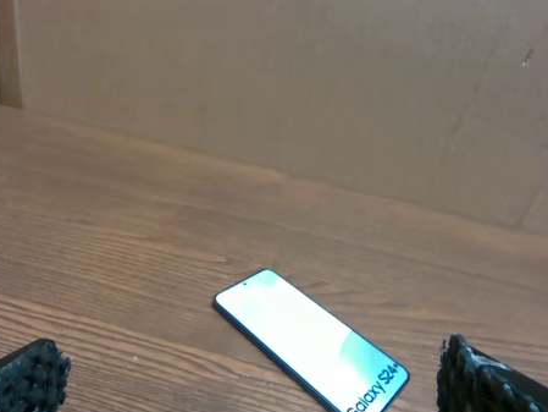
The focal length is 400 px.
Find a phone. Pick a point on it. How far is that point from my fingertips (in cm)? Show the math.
Where the fingertips would meet: at (253, 361), depth ~ 9.5 cm
Phone: at (349, 374), depth ~ 29.7 cm
Ahead = object depth - fingertip depth = 29.7 - 9.5 = 20.2 cm
Right of the fingertips ~ 7.0 cm
Down from the fingertips ~ 8.2 cm
Distance = sqrt(ahead**2 + right**2 + down**2) = sqrt(20.2**2 + 7.0**2 + 8.2**2) = 22.9 cm
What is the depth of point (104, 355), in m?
0.284
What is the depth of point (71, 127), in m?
0.632
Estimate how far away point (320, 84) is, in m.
0.556
